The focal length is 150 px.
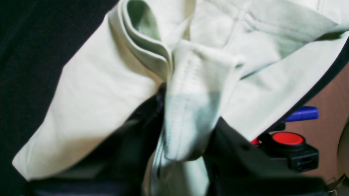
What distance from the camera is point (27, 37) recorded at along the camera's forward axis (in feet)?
0.413

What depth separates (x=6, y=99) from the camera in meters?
0.138
